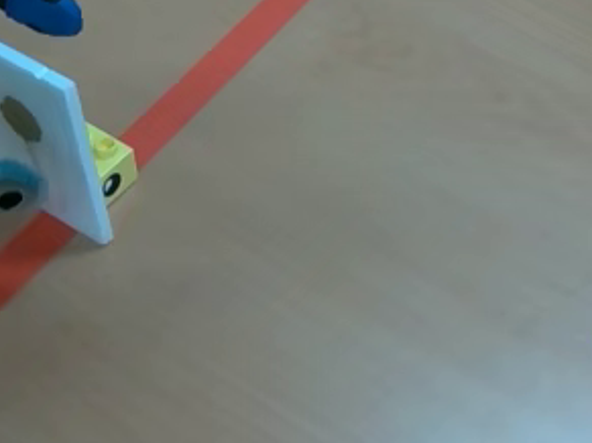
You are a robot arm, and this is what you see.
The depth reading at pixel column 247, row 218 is 0.365 metres.
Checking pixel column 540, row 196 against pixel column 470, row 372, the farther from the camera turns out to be pixel column 540, row 196.
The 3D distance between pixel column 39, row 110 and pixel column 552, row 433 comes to 0.232 metres.
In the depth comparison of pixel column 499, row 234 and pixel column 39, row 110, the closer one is pixel column 39, row 110.
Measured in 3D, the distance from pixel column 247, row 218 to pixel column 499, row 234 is 0.117 metres.
